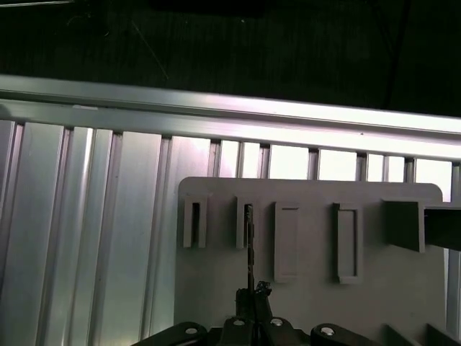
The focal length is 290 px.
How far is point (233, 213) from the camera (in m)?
0.216
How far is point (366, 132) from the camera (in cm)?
23.1
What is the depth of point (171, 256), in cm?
21.9
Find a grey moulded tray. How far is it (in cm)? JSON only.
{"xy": [346, 255], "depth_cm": 20.8}
